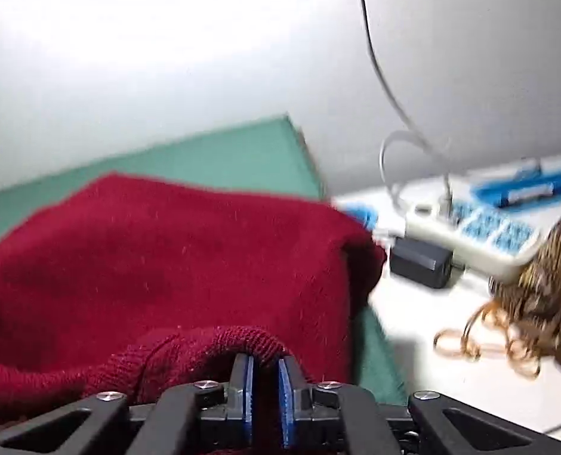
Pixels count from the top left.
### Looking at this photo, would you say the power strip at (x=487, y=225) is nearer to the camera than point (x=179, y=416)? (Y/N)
N

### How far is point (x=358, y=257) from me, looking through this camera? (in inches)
About 10.7 in from the camera.

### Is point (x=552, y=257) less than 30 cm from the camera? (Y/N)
N

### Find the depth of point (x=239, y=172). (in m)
0.498 m.

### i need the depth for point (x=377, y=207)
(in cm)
Its depth is about 62.6 cm.

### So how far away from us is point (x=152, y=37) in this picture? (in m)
Estimated at 0.565 m.

